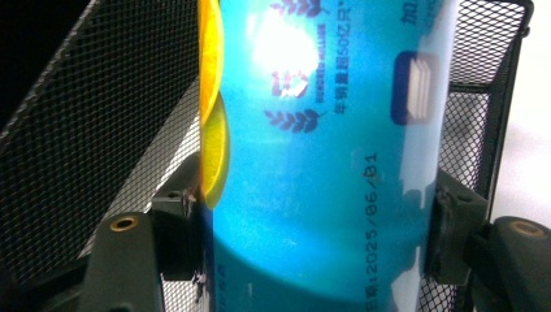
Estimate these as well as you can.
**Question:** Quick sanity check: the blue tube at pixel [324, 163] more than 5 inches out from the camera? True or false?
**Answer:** False.

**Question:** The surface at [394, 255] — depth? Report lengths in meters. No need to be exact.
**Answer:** That's 0.06 meters.

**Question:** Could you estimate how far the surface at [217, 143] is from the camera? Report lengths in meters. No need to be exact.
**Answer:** It's roughly 0.06 meters from the lens.

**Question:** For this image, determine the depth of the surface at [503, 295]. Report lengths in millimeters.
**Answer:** Somewhere near 58 millimeters.

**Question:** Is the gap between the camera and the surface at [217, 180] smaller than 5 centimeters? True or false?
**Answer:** False.

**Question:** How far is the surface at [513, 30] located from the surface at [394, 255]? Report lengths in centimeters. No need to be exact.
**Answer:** About 15 centimeters apart.

